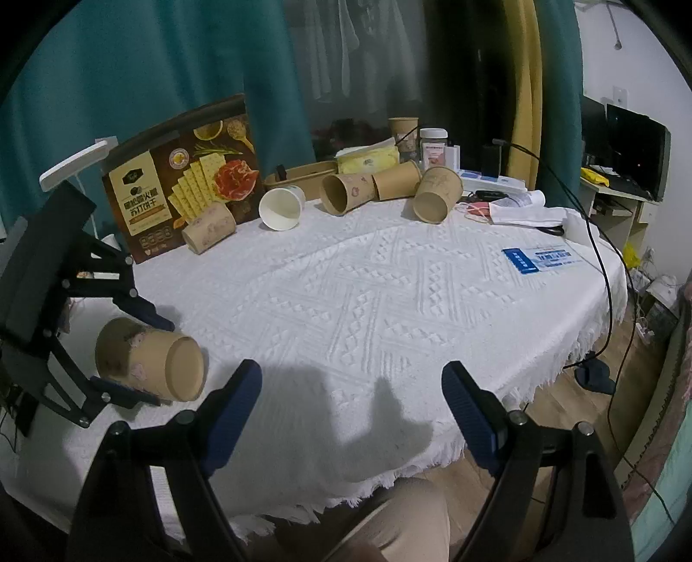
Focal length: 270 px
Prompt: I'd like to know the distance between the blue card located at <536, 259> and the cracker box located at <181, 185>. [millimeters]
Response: About 607mm

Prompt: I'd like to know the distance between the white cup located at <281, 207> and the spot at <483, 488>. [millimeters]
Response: About 935mm

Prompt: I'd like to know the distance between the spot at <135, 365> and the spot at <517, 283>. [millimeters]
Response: About 369mm

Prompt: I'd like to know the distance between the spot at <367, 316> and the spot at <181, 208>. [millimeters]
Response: About 442mm

